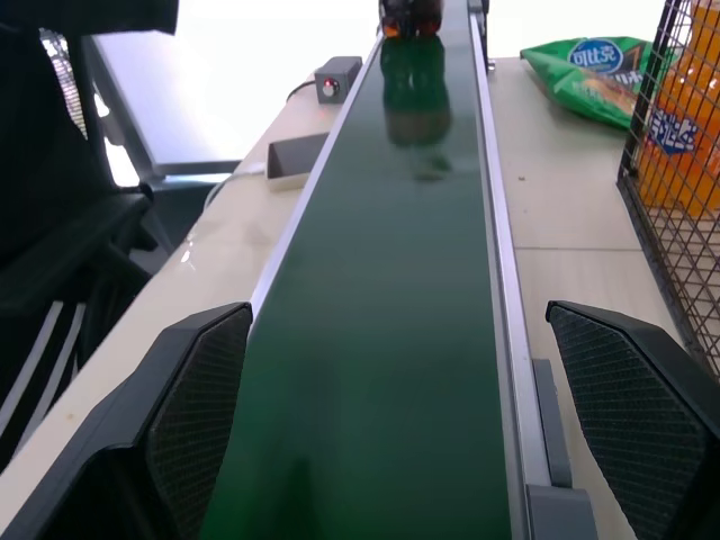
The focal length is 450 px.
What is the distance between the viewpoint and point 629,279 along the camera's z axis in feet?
0.86

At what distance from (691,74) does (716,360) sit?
0.16 m

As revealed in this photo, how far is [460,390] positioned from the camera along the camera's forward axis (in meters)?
0.13

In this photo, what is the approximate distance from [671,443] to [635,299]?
21.8 centimetres

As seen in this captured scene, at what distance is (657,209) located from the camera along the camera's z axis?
0.987ft

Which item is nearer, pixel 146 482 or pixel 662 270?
pixel 146 482

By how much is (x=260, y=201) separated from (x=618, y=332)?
0.34 metres

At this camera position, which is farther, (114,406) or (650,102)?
(650,102)

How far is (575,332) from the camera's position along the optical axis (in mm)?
92

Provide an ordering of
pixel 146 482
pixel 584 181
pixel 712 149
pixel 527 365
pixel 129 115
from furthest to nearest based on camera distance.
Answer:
pixel 129 115
pixel 584 181
pixel 712 149
pixel 527 365
pixel 146 482

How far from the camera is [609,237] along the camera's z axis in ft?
0.96

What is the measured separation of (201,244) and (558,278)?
260mm

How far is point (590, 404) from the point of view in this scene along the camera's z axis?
8.6 cm

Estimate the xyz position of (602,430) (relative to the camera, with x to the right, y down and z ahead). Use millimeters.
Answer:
(45, 29, 81)

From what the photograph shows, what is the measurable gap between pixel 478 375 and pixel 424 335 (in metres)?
0.02

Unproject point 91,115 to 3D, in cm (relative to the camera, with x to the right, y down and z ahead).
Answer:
(-48.6, -28.7, 80.0)

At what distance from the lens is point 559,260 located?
0.28 metres

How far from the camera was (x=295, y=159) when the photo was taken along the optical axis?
1.354 ft

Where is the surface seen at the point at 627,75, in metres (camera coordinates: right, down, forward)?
(0.289, -0.212, 0.471)

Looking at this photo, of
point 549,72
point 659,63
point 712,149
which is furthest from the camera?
point 549,72

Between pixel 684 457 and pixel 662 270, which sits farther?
pixel 662 270

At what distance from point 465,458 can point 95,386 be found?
0.23 meters

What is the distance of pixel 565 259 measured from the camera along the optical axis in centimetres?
28.1
